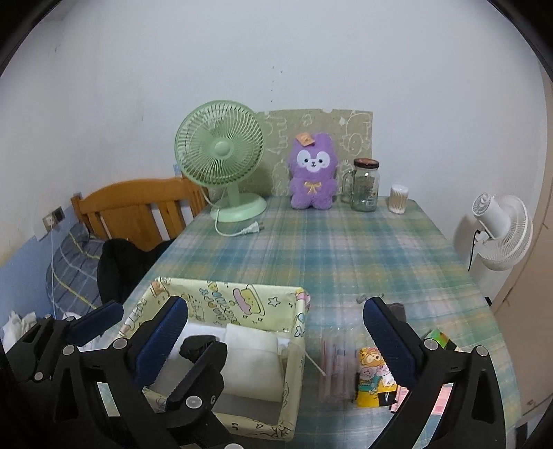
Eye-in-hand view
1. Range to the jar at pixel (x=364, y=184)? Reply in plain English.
Roughly 52.8 centimetres from the viewpoint.
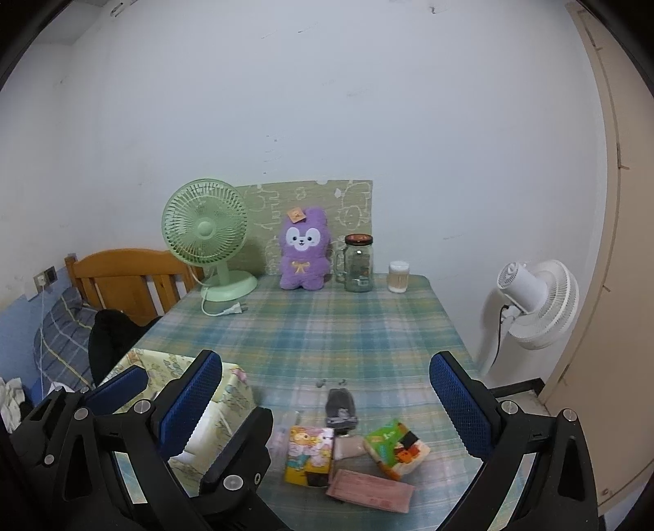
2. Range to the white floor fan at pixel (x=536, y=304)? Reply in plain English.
Roughly 54.0 centimetres from the viewpoint.
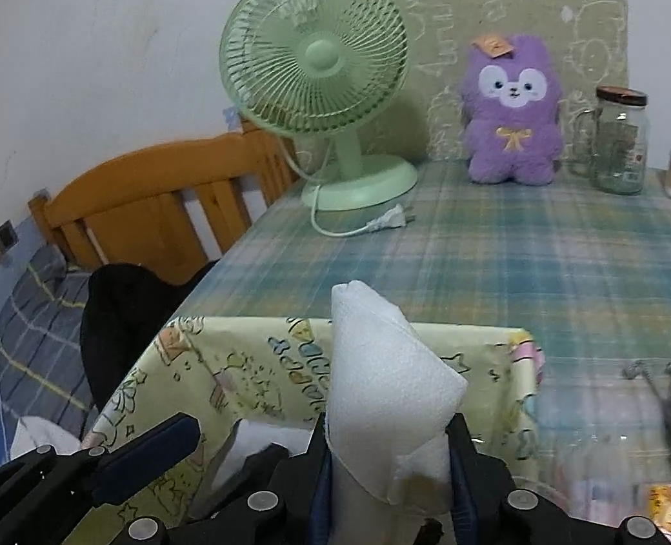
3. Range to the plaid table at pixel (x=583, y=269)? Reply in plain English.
Roughly 32.2 centimetres from the viewpoint.
